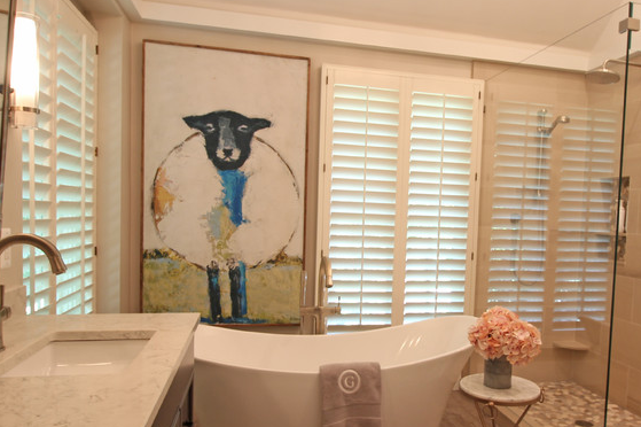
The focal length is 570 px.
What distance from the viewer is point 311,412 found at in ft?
8.41

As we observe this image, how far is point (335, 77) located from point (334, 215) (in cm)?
86

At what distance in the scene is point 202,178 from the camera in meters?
3.54

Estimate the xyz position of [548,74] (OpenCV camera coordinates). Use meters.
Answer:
(1.31, -0.79, 3.18)

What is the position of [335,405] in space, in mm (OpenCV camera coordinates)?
(73, 869, 2532)

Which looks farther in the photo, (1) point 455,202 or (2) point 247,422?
(1) point 455,202

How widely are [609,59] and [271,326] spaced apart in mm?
2440

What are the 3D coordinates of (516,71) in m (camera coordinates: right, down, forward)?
(1.25, -0.89, 3.55)

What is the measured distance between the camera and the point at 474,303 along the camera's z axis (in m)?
3.77

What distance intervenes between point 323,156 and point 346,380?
5.12 feet

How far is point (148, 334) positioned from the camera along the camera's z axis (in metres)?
2.01

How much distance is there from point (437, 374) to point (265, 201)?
154cm

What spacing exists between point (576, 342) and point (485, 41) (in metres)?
2.12

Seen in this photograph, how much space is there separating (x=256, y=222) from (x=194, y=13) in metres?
1.26

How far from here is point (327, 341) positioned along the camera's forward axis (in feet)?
10.6

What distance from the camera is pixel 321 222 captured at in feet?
11.9

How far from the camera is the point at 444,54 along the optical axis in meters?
3.74

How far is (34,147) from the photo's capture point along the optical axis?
2.46 m

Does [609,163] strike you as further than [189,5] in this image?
No

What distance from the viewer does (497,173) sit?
3.61 metres
